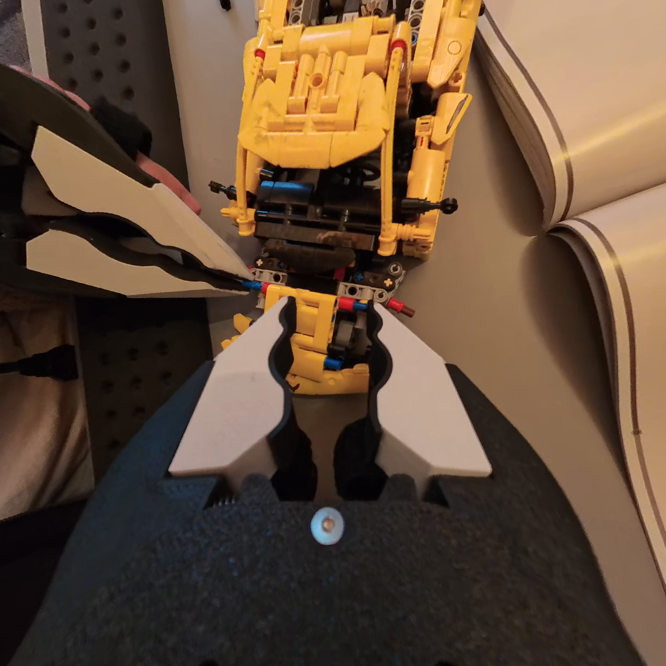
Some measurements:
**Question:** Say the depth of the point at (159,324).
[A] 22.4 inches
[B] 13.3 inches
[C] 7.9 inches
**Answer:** C

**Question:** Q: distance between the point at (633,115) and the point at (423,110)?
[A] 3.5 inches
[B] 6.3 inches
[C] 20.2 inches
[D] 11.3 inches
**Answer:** A

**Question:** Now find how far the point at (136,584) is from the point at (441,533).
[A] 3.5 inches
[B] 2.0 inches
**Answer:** B

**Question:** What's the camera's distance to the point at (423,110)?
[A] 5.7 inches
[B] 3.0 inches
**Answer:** A

